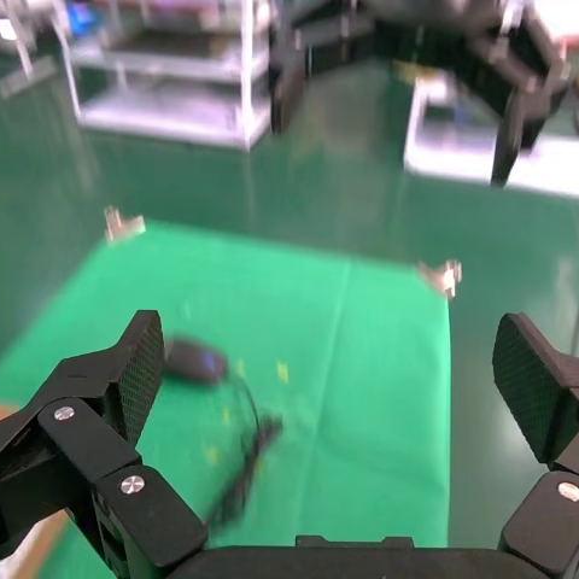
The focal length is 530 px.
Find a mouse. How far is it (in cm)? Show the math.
Position in the image: (194, 361)
Opposite edges: (190, 381), (200, 343)
Apparent span = √((200 − 190)² + (381 − 343)²) = 39 px
Physical span ≈ 4.7 cm
Distance = focal length × physical span / apparent span = 530 × 4.7 / 39 = 63.9 cm
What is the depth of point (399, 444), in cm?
59.1
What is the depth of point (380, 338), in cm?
70.5
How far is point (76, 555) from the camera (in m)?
0.493
